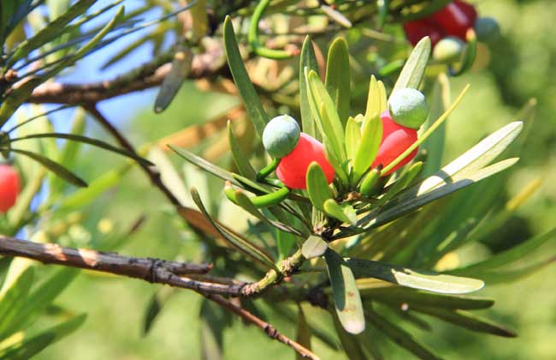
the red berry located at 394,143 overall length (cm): 1.4
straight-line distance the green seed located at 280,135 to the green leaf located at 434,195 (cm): 4.0
